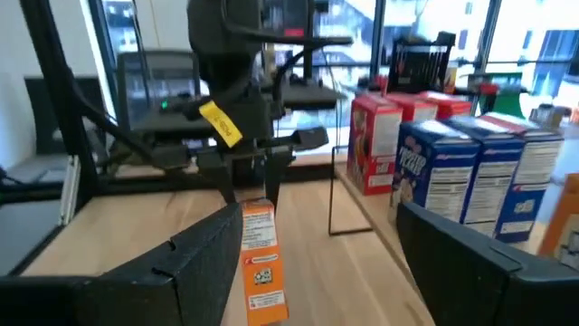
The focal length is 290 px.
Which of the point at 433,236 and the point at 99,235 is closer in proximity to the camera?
the point at 433,236

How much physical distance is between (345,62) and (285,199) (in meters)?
3.151

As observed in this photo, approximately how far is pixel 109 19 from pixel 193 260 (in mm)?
3956

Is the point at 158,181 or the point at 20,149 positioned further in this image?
the point at 20,149

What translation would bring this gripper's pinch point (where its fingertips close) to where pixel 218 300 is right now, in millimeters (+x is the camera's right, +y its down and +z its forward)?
(-32, 20, -27)

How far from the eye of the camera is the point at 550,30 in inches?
148.91

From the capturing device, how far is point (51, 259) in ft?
1.646

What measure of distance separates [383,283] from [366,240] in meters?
0.107

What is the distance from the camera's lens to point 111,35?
3.169 m

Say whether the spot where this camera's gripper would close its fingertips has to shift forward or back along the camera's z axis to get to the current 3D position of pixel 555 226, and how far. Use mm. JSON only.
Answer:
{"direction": "forward", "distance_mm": 93}

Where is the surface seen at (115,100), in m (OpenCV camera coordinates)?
(-2.030, -0.710, 3.278)

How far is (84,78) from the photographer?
121.52 inches

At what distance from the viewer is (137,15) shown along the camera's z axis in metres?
2.681

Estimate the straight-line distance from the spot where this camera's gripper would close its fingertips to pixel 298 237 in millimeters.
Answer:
469

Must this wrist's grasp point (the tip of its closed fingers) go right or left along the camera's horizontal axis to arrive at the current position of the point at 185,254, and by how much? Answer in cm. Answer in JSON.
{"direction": "left", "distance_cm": 3.6}

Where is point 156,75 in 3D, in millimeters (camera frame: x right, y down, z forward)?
(-813, -514, 1713)

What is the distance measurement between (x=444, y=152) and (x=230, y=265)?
0.712ft

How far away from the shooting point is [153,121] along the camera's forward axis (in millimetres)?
1092

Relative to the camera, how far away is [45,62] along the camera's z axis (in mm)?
573

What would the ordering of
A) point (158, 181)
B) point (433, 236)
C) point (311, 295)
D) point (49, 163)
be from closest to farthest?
point (433, 236) → point (311, 295) → point (158, 181) → point (49, 163)

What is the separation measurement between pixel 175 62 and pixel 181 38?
1.285 meters

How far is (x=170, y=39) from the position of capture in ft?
9.010

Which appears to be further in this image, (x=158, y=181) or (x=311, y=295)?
(x=158, y=181)

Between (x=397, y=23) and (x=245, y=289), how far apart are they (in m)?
3.852

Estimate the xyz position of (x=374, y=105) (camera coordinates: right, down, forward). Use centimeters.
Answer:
(10.1, -7.4, 37.6)

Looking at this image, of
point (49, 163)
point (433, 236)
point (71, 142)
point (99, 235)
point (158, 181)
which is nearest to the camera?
point (433, 236)

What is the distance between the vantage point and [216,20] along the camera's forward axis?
0.760 ft
